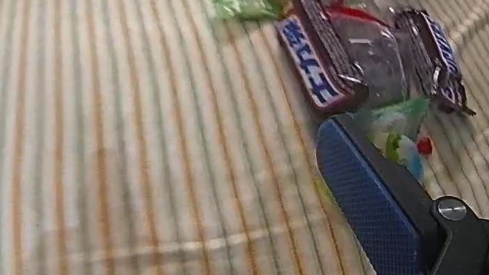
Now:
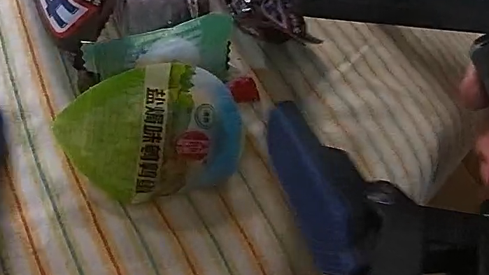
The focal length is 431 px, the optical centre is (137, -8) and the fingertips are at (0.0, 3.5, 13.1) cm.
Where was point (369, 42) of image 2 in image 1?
out of view
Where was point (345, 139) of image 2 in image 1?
[481, 186]
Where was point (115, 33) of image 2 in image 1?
[360, 110]
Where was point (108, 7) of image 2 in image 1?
[360, 96]
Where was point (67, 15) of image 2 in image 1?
[328, 96]
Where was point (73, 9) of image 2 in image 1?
[334, 93]
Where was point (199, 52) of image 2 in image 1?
[407, 124]
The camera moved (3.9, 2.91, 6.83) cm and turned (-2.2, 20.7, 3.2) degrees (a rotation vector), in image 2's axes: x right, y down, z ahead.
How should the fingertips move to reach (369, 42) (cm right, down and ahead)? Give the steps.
Same point in image 1: out of view, so can't triangulate
Depth by eye ≈ 17.1 cm
Right of the camera ≈ 10.4 cm
Down from the camera ≈ 2.2 cm
From the fingertips = (right, down, depth) − fingertips = (10.4, 2.2, 17.1) − (0.0, 3.5, 13.1) = (10.4, -1.3, 4.0) cm
Would closing now pinch that exact spot? no
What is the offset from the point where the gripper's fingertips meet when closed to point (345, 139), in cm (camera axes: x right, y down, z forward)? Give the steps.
Same point in image 1: (481, 186)
Lens distortion: too large to triangulate
Depth by eye ≈ 13.2 cm
Right of the camera ≈ 7.3 cm
Down from the camera ≈ 5.1 cm
From the fingertips = (right, down, depth) − fingertips = (7.3, 5.1, 13.2) − (0.0, 3.5, 13.1) = (7.3, 1.6, 0.1) cm
Would closing now pinch that exact spot? no
